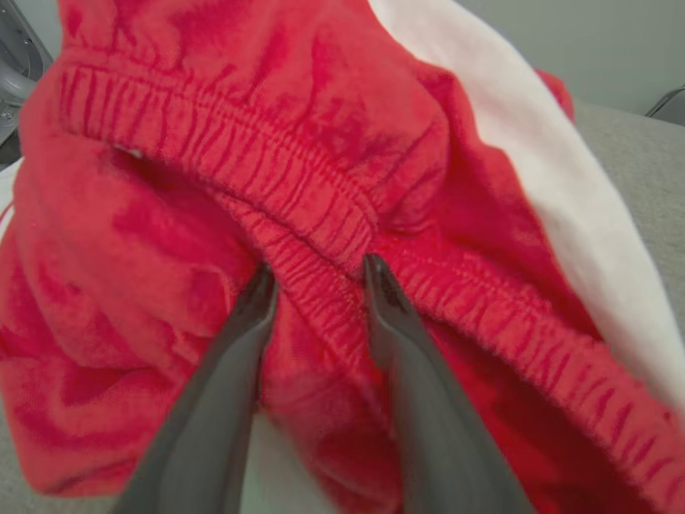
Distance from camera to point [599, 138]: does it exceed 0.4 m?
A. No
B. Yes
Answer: A
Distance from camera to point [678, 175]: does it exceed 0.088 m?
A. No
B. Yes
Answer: B
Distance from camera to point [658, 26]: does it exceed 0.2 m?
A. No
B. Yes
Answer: B
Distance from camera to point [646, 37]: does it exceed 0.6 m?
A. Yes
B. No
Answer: B
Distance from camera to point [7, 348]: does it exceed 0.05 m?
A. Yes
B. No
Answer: A
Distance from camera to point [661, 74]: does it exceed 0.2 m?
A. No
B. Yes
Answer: B
